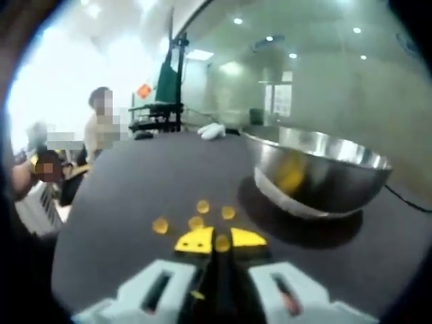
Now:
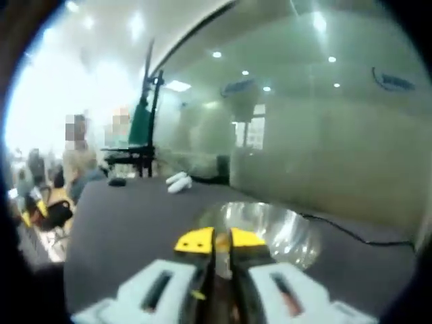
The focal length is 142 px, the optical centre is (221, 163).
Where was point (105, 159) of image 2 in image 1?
[130, 127]
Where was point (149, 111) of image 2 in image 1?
[175, 71]
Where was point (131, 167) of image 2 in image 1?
[158, 132]
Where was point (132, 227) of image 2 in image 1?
[160, 166]
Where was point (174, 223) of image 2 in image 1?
[210, 160]
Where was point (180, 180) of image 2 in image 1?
[213, 128]
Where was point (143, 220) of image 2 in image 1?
[173, 159]
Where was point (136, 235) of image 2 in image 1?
[163, 171]
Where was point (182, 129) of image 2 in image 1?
[211, 88]
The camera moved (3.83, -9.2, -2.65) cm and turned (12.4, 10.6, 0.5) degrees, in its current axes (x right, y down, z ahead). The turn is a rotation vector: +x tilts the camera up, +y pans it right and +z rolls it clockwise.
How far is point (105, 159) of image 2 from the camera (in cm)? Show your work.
In image 1: (130, 127)
Lens distortion: too large to triangulate
Depth by eye ≈ 130.2 cm
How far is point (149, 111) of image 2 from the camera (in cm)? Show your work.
In image 1: (175, 71)
Lens distortion: too large to triangulate
Depth by eye ≈ 82.5 cm
